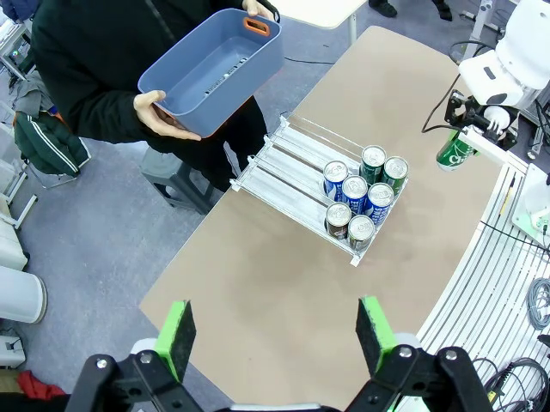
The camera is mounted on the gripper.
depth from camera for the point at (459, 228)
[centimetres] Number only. 66.5
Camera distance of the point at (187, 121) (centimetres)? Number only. 54.0
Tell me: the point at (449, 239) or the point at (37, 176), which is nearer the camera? point at (449, 239)
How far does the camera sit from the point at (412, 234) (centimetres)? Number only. 68.7
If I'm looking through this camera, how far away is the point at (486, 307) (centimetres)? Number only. 69.5
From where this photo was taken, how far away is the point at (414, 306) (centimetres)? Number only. 63.2
